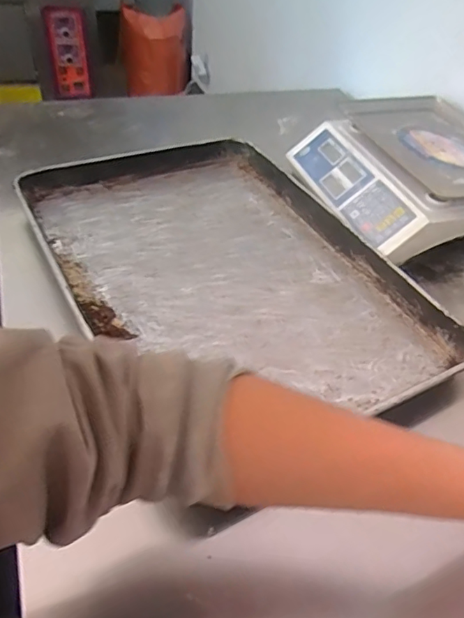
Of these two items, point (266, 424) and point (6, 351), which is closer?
point (6, 351)

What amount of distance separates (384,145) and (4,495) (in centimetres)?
75.6

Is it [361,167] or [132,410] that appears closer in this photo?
[132,410]

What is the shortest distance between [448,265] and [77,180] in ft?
2.020

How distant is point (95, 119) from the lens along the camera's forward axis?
1124 millimetres

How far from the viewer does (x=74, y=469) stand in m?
0.262

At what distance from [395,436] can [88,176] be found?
28.45 inches

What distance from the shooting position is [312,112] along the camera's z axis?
1219 mm

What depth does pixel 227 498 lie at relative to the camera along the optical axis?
33.1 cm

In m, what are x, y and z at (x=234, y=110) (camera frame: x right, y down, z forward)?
(0.009, -0.435, 1.154)

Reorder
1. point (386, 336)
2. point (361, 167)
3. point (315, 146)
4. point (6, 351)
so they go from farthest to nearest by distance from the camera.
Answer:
point (315, 146) > point (361, 167) > point (386, 336) > point (6, 351)

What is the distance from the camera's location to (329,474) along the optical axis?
322 mm

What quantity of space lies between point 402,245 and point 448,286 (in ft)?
0.342

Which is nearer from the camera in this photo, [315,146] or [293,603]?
[293,603]

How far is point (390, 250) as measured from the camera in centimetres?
72.9

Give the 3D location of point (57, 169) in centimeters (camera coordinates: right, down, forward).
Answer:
(-27.6, -22.2, 86.6)

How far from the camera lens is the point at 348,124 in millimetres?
933

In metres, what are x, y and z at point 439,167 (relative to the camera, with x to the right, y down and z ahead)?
(0.320, -0.217, 0.780)

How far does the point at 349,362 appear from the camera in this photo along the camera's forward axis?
0.624 metres

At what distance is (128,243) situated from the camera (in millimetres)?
789

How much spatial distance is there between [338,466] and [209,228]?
575 mm

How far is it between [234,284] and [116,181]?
317 mm

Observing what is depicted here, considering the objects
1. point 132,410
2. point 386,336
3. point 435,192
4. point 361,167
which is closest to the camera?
point 132,410
